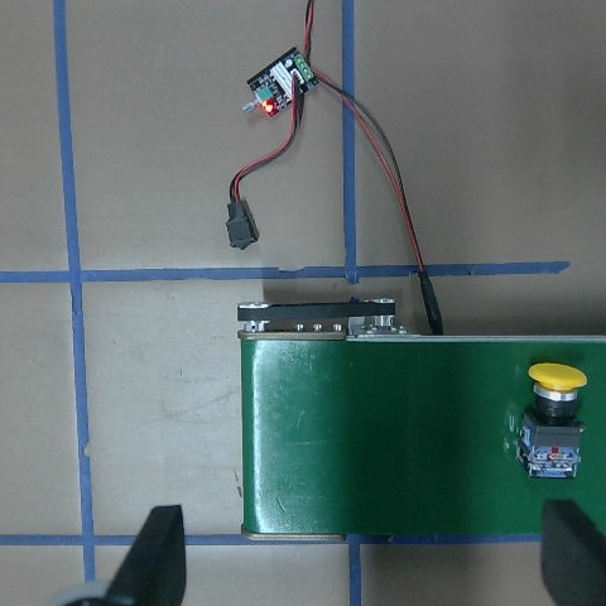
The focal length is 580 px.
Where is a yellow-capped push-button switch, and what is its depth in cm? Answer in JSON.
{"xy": [557, 378], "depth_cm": 42.1}
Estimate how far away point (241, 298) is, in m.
0.512
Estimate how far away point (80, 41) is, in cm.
49.6
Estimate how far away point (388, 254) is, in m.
0.506
